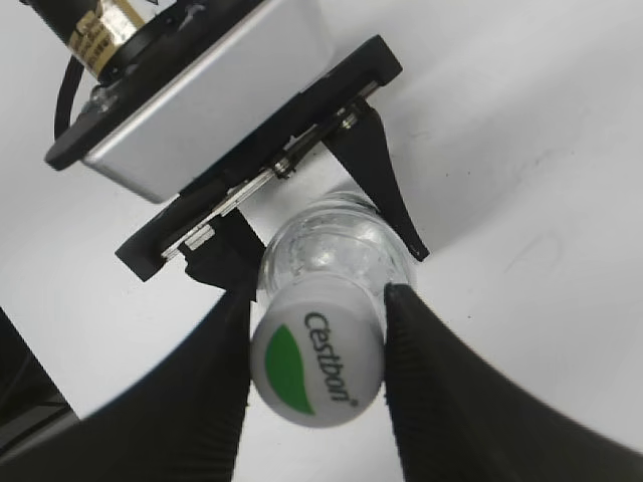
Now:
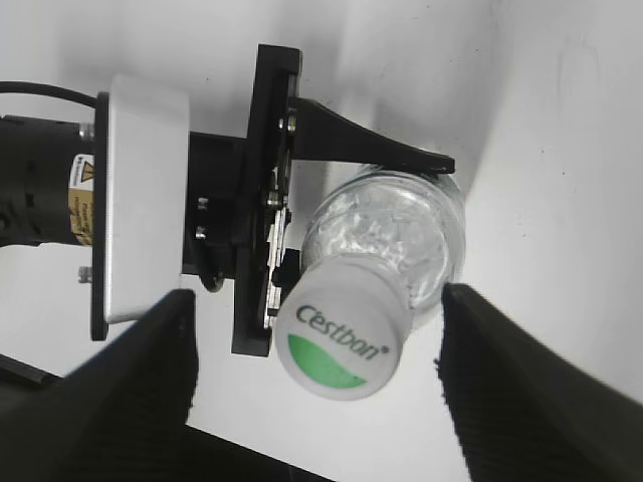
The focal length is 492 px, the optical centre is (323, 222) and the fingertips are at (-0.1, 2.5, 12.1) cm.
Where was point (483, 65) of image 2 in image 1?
[483, 192]
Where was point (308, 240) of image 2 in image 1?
[287, 232]
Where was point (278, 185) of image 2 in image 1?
[290, 155]
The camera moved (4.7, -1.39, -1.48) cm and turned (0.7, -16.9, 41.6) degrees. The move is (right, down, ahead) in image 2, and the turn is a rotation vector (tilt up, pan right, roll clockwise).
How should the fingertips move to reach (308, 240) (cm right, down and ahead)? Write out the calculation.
In image 1: (287, 232)
Lens distortion: small
Corrected for the turn = (287, 232) rotated by (-0.7, 16.9, -41.6) degrees = (440, 208)
Disparity in x = 440 - 308 = 132 px
Pixels from centre = 440 - 323 = 117 px
Depth = (focal length * move right - pixels from centre * move ahead) / disparity = (492 * 4.7 - 117 * (-1.48)) / 132 = (2312.4 - (-173.16)) / 132 = 2485.56 / 132 = 18.8 cm
Right of the camera = (x - centre x) * depth / focal length = (308 - 323) * 18.8 / 492 = -0.6 cm
Down from the camera = (y - centre y) * depth / focal length = (240 - 222) * 18.8 / 492 = 0.7 cm
Offset = (right, down, depth) - fingertips = (-0.6, 0.7, 18.8) - (-0.1, 2.5, 12.1) = (-0.5, -1.8, 6.7) cm
Is that point where the fingertips would close? no
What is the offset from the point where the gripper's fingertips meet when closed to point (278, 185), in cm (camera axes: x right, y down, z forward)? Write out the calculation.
In image 1: (290, 155)
Lens distortion: small
Corrected for the turn = (290, 155) rotated by (-0.7, 16.9, -41.6) degrees = (389, 148)
Disparity in x = 389 - 278 = 111 px
Pixels from centre = 389 - 323 = 66 px
Depth = (focal length * move right - pixels from centre * move ahead) / disparity = (492 * 4.7 - 66 * (-1.48)) / 111 = (2312.4 - (-97.68)) / 111 = 2410.08 / 111 = 21.7 cm
Right of the camera = (x - centre x) * depth / focal length = (278 - 323) * 21.7 / 492 = -2.0 cm
Down from the camera = (y - centre y) * depth / focal length = (185 - 222) * 21.7 / 492 = -1.6 cm
Offset = (right, down, depth) - fingertips = (-2.0, -1.6, 21.7) - (-0.1, 2.5, 12.1) = (-1.9, -4.1, 9.6) cm
Is that point where the fingertips would close? no
